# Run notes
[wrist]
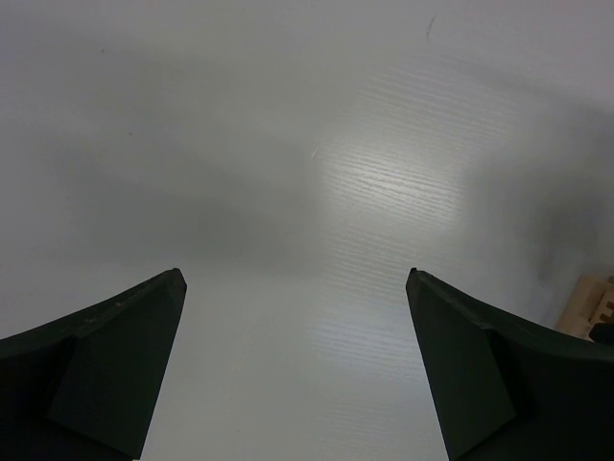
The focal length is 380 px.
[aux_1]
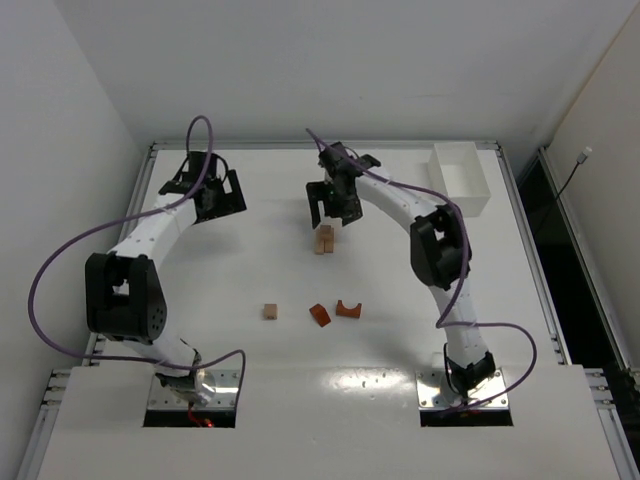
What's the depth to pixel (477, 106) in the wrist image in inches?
10.3 inches
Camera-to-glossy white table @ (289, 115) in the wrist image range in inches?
10.0 inches
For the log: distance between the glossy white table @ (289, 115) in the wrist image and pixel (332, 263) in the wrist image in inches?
4.3 inches
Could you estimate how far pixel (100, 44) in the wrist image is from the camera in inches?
9.4 inches
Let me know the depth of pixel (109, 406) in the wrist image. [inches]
3.7 inches
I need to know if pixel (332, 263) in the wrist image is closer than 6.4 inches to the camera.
no
